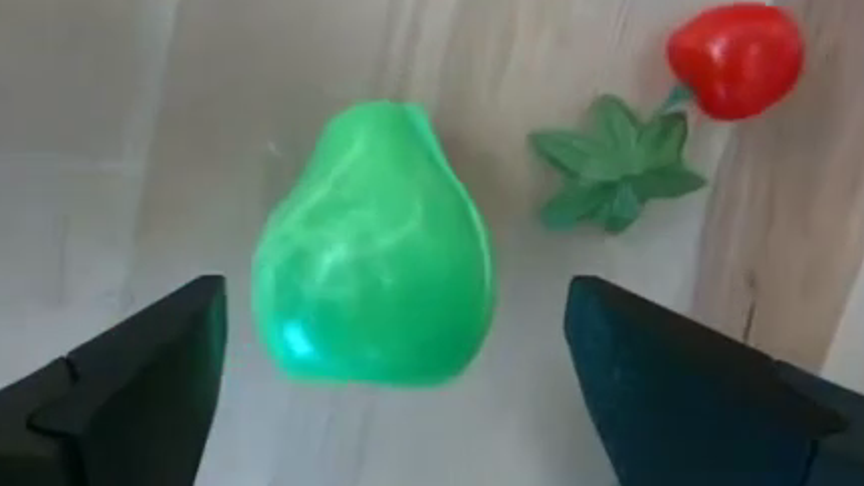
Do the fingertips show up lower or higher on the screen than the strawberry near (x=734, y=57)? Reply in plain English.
The fingertips are lower in the frame.
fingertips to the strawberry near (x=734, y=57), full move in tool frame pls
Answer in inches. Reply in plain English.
It's 2.8 inches right, 1.4 inches up and 1.7 inches forward in the gripper's frame.
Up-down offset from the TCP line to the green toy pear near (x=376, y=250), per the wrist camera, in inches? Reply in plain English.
Jog 0.3 inches up.
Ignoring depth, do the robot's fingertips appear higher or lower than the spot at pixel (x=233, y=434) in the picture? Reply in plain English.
The robot's fingertips are higher in the picture.
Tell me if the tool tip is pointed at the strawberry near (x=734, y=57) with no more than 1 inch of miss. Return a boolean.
False
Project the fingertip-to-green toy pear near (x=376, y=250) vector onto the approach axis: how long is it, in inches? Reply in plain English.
Approx. 0.4 inches.
